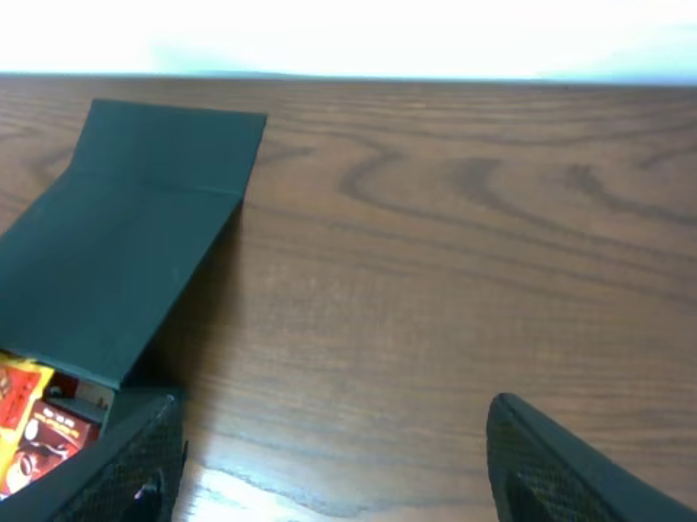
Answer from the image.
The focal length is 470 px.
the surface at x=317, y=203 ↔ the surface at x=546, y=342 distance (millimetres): 199
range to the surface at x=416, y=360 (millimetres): 338
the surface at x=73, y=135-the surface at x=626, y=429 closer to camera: surface at x=626, y=429
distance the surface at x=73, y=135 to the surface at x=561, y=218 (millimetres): 461
